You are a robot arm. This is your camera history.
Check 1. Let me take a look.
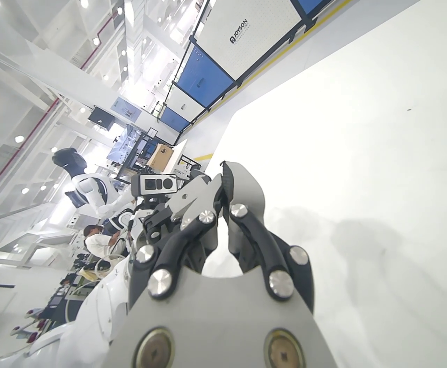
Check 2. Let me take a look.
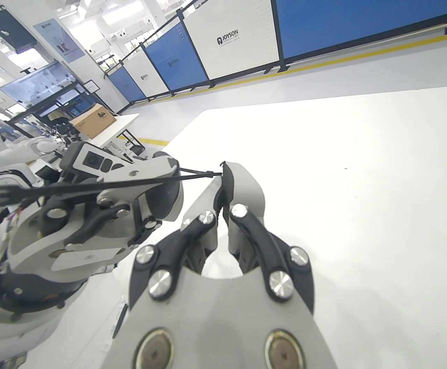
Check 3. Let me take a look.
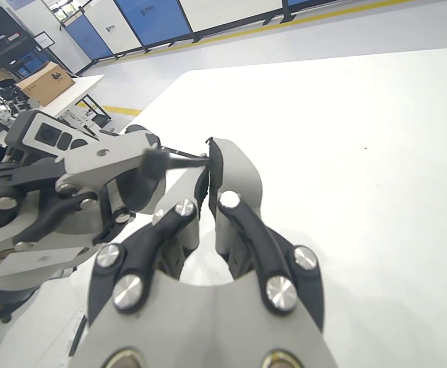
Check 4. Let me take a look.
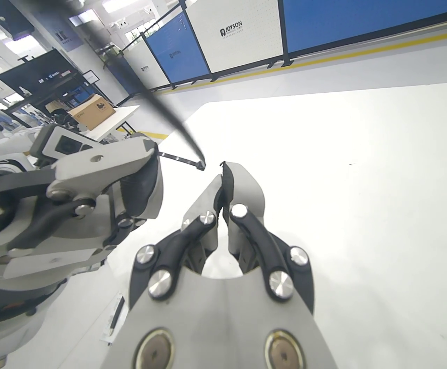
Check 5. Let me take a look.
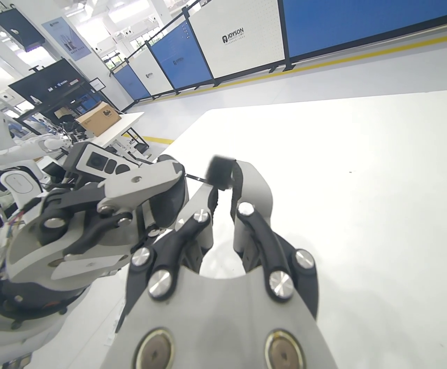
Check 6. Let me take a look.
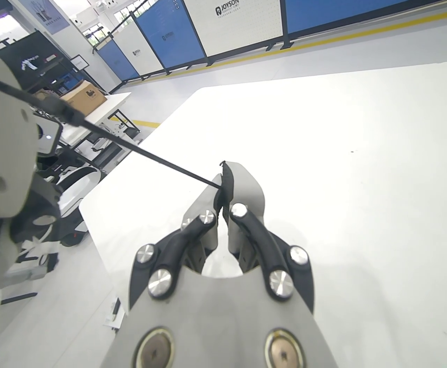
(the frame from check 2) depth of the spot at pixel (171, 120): 8.4ft.
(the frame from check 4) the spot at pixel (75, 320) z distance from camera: 3.3ft.
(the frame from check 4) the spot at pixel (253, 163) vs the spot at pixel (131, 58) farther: The spot at pixel (131, 58).
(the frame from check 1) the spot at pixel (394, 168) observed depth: 0.6ft.
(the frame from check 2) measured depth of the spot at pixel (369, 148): 0.9ft.
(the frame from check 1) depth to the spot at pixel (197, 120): 13.8ft.
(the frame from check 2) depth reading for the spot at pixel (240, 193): 0.3ft.
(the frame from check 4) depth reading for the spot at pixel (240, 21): 6.5ft.
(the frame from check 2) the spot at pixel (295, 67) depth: 6.6ft.
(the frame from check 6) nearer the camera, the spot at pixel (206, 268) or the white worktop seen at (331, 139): The spot at pixel (206, 268).
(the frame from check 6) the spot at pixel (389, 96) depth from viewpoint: 0.9ft.
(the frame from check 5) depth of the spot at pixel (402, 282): 0.5ft.
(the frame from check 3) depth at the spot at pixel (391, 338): 0.6ft.
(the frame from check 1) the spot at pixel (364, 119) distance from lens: 0.8ft.
